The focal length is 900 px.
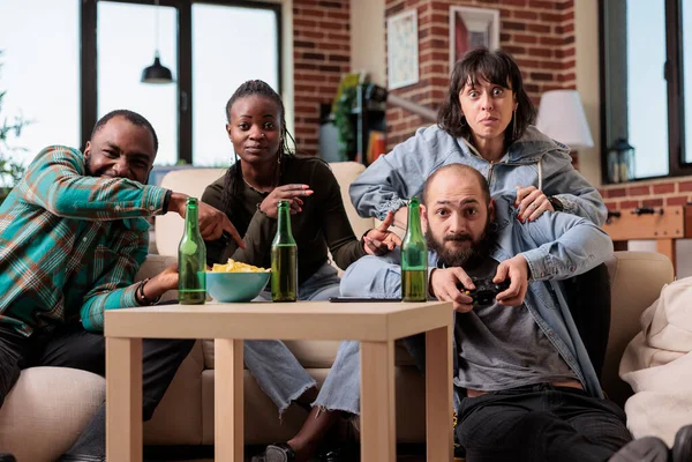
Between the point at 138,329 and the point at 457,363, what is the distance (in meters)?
0.80

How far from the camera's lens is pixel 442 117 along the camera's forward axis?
2.38 m

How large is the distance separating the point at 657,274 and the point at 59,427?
4.89 ft

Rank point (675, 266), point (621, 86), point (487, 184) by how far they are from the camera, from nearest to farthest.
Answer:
point (487, 184)
point (675, 266)
point (621, 86)

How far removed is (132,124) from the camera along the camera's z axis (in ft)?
7.18

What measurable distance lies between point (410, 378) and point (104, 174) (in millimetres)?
904

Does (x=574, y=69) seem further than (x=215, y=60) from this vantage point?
No

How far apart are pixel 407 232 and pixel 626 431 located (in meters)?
0.61

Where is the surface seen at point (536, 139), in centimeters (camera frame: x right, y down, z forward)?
(50, -24, 234)

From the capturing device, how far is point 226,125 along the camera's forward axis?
8.15ft

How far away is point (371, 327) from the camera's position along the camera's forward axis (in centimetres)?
139

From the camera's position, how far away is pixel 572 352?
1.99 m

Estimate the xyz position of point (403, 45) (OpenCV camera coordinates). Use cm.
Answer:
(36, -118, 571)

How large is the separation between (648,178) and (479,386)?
144 inches

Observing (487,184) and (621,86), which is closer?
(487,184)

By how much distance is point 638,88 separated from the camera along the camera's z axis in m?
5.45

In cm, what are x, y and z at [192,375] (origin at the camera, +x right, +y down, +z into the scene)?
(-40, 37, 231)

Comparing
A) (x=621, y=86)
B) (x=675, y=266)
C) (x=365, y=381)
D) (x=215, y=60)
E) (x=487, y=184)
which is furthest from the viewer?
(x=215, y=60)

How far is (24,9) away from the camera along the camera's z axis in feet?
20.4

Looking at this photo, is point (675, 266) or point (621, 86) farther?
point (621, 86)

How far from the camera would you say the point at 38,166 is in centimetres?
214

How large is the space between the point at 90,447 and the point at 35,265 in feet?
1.47

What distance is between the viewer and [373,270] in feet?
6.88
